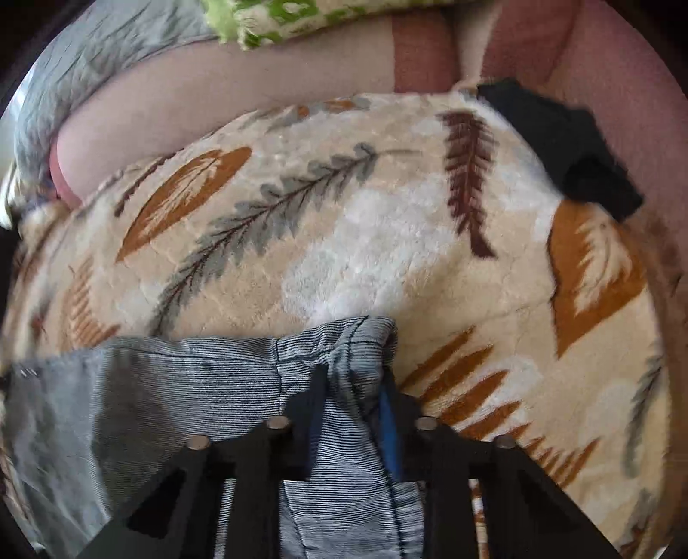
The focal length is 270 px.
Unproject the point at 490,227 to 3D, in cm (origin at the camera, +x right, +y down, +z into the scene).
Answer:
(9.8, -5.2, 15.9)

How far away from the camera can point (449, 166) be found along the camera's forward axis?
18.4cm

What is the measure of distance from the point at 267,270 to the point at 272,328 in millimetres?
39

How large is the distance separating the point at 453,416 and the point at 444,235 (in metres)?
0.106

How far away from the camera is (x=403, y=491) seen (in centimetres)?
9.5

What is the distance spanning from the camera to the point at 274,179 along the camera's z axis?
7.67 inches

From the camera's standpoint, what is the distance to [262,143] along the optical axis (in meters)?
0.225

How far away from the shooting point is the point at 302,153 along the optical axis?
207 millimetres

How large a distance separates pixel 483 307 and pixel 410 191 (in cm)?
9.4

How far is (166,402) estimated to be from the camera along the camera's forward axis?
0.126 meters

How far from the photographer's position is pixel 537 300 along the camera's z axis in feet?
0.444

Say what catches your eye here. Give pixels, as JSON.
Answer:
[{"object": "grey quilt", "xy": [90, 59]}, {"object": "green cloth", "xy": [300, 16]}]

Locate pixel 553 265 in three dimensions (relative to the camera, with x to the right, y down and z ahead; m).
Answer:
(0.142, -0.025, 0.142)

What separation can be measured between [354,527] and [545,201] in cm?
26.1

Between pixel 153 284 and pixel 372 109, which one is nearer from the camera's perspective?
pixel 153 284

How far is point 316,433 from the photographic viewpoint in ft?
0.263

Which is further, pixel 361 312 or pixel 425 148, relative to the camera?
pixel 425 148

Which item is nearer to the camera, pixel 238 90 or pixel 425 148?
pixel 425 148
